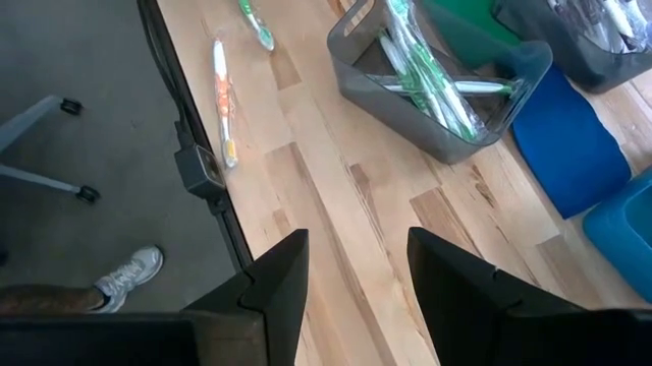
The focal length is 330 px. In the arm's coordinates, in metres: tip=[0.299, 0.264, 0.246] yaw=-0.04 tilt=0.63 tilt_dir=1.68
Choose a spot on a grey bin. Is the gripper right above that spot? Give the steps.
Grey bin: at (481, 56)
Where the gripper would land: (366, 261)
Error right in the picture ≈ 0.142 m
Error up in the picture ≈ 0.237 m
Picture right, in the arm's axes = (cos(yaw), sin(yaw)) = (cos(-0.04), sin(-0.04)) = (0.999, -0.040)
Picture up, in the arm's axes = (-sin(yaw), cos(yaw)) = (0.040, 0.999)
Move = error right × picture right + error up × picture up = 0.142 × (0.999, -0.040) + 0.237 × (0.040, 0.999) = (0.151, 0.231) m
New position = tip + move = (0.299, 0.264) + (0.151, 0.231) = (0.450, 0.495) m
Distance to move = √(0.151² + 0.231²) = 0.276 m
Lined up (within 0.02 m)? 0.276 ≥ 0.02, so no
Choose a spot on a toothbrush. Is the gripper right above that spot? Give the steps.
Toothbrush: at (222, 100)
Where the gripper would land: (366, 261)
Error right in the picture ≈ -0.171 m
Error up in the picture ≈ 0.190 m
Picture right, in the arm's axes = (cos(yaw), sin(yaw)) = (cos(-0.04), sin(-0.04)) = (0.999, -0.040)
Picture up, in the arm's axes = (-sin(yaw), cos(yaw)) = (0.040, 0.999)
Move = error right × picture right + error up × picture up = -0.171 × (0.999, -0.040) + 0.190 × (0.040, 0.999) = (-0.163, 0.197) m
New position = tip + move = (0.299, 0.264) + (-0.163, 0.197) = (0.136, 0.461) m
Distance to move = √((-0.163)² + 0.197²) = 0.256 m
Lined up (within 0.02 m)? 0.256 ≥ 0.02, so no
